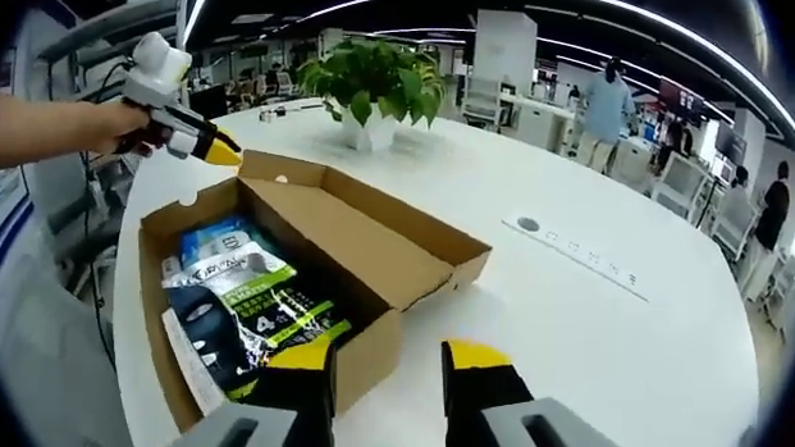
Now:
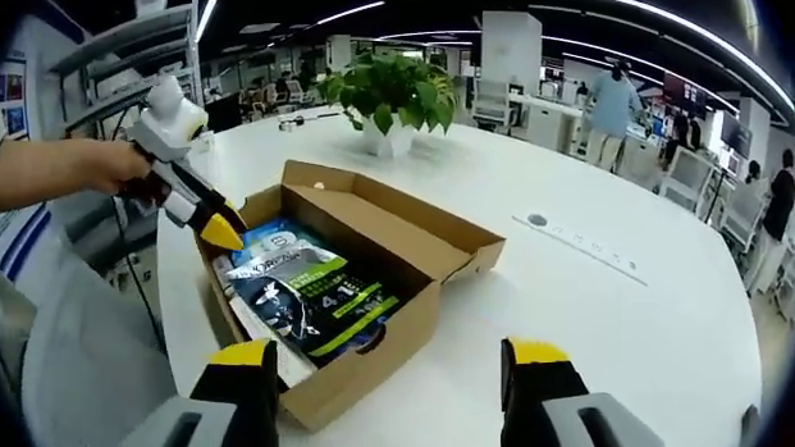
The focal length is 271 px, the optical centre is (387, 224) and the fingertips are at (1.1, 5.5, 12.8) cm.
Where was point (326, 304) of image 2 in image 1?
[260, 328]
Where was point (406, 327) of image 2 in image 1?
[356, 361]
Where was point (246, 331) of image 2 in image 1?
[173, 352]
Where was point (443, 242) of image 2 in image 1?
[418, 249]
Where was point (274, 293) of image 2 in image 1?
[206, 309]
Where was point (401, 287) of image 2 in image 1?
[355, 309]
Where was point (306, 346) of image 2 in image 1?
[229, 382]
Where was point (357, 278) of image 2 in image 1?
[304, 295]
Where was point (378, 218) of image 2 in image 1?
[342, 218]
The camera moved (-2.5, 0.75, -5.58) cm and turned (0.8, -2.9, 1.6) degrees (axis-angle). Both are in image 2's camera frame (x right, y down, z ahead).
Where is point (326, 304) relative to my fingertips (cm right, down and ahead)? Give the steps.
In image 1: (260, 328)
Lens distortion: too large to triangulate
Estimated depth ≈ 22.6 cm
Right of the camera ≈ -5.4 cm
Down from the camera ≈ 7.0 cm
Offset = (right, down, depth) − fingertips = (-5.4, 7.0, 22.6) − (1.1, 5.5, 12.8) = (-6.5, 1.5, 9.8) cm
Between the fingers? no
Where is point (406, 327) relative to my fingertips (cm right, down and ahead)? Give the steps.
In image 1: (356, 361)
Lens distortion: too large to triangulate
Estimated depth ≈ 20.2 cm
Right of the camera ≈ 1.5 cm
Down from the camera ≈ 8.1 cm
Offset = (right, down, depth) − fingertips = (1.5, 8.1, 20.2) − (1.1, 5.5, 12.8) = (0.4, 2.6, 7.4) cm
Between the fingers? no
